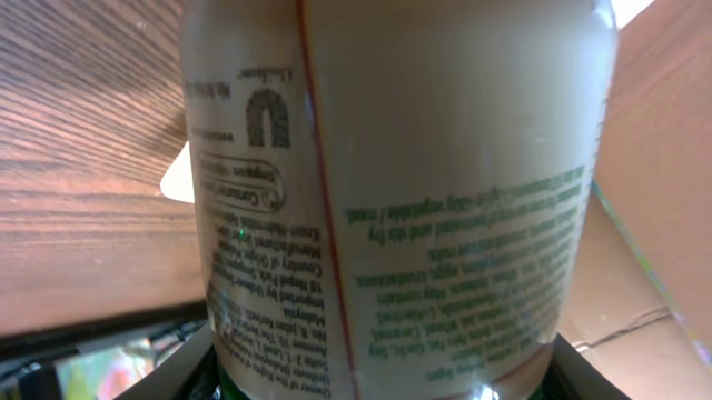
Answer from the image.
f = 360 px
Q1. Tell me the distance from the camera to pixel [645, 198]. In centimetres, please. Tell me briefly.
A1. It's roughly 70.1 cm from the lens.

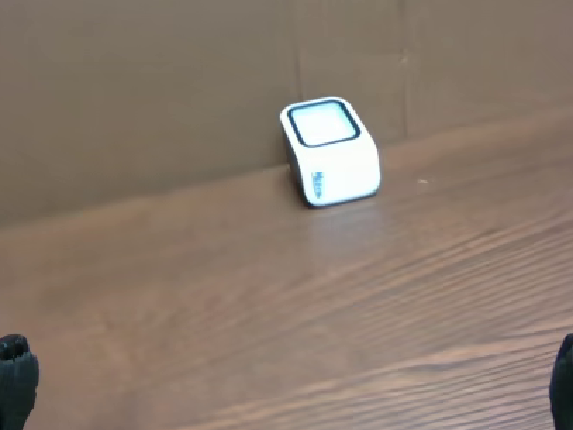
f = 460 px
Q2. Tell me the distance from the camera to pixel [532, 341]. In centimetres, please. Tell me briefly.
A2. It's roughly 32.0 cm from the lens.

